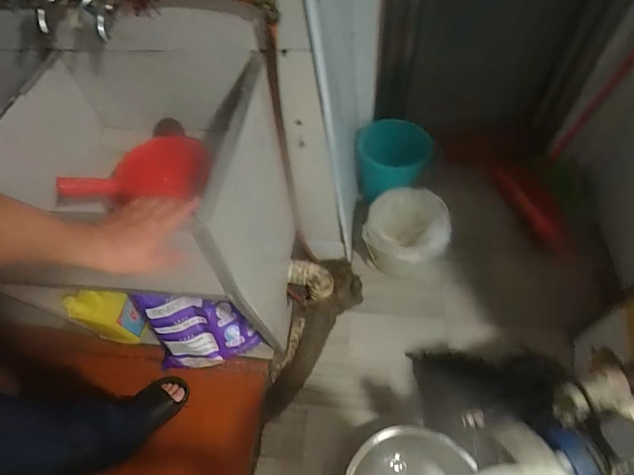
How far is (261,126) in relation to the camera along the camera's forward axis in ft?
3.049

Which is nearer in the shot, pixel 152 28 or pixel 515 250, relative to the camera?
pixel 152 28

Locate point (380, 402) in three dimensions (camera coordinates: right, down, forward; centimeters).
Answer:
(18.3, 47.8, 113.0)

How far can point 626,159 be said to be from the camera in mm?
1519

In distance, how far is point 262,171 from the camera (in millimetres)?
1023

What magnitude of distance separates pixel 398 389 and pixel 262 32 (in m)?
0.983

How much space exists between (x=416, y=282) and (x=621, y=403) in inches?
27.84

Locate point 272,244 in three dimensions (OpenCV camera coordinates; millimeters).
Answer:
(-131, 20, 1140)

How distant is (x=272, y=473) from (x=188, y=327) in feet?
1.503

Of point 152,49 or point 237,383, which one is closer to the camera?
point 152,49

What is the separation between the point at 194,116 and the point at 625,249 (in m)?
1.354

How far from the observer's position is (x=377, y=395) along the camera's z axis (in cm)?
114.1

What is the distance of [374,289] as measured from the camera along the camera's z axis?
4.384 feet

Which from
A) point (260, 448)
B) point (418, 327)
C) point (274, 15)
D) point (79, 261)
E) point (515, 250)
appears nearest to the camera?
point (79, 261)

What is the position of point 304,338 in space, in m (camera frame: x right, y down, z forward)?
(-0.040, 0.323, 1.252)

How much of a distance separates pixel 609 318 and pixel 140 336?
130.8cm

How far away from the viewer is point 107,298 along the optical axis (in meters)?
1.004

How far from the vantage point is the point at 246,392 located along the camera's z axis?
3.775 feet

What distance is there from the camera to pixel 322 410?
3.697ft

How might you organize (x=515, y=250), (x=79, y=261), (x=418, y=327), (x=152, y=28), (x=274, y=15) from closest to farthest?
(x=79, y=261), (x=274, y=15), (x=152, y=28), (x=418, y=327), (x=515, y=250)

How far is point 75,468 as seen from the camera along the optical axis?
2.511ft

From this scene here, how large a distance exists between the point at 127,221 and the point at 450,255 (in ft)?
3.715
